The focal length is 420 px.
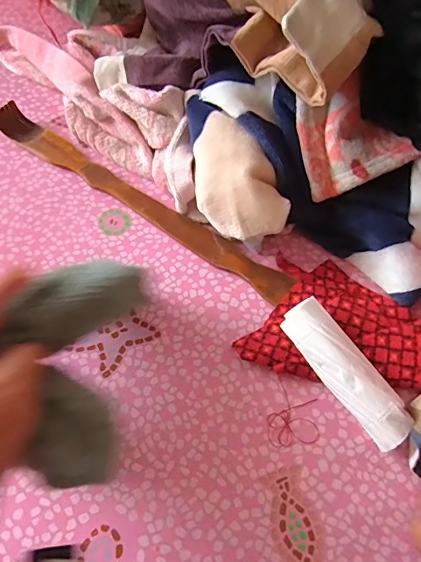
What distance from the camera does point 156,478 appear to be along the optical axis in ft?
1.046

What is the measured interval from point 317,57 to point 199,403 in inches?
11.10

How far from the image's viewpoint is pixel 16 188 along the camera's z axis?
0.457 meters

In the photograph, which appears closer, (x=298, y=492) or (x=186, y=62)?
(x=298, y=492)

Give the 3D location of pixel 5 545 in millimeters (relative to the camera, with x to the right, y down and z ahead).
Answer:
(-148, 190, 294)

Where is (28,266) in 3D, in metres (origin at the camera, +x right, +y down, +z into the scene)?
(-0.176, -0.013, 0.410)

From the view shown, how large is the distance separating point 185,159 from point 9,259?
0.194 meters

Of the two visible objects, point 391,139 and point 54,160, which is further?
point 54,160

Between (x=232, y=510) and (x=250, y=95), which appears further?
(x=250, y=95)

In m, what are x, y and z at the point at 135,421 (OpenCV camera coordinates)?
(-0.062, 0.116, 0.341)

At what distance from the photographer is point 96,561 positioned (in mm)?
290

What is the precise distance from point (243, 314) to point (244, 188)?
0.114m

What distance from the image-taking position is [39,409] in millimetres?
242

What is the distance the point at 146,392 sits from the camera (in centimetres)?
35.4

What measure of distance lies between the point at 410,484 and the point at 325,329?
0.142 metres

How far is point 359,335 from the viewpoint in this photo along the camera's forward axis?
36.3cm

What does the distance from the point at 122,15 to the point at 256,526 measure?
0.565 m

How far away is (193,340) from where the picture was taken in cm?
38.1

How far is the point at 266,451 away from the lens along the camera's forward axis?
0.334 meters

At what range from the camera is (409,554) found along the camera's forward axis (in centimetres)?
30.0

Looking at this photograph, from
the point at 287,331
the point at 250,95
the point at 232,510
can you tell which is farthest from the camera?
the point at 250,95

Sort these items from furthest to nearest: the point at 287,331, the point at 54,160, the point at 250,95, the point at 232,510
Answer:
the point at 54,160
the point at 250,95
the point at 287,331
the point at 232,510

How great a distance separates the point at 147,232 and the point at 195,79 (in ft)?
0.522
